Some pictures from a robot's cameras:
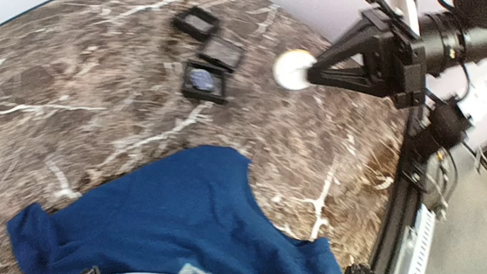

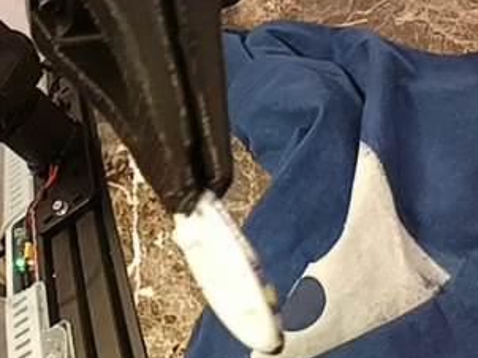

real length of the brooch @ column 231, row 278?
3.3 centimeters

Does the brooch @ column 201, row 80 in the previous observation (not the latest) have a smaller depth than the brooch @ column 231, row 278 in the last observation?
no

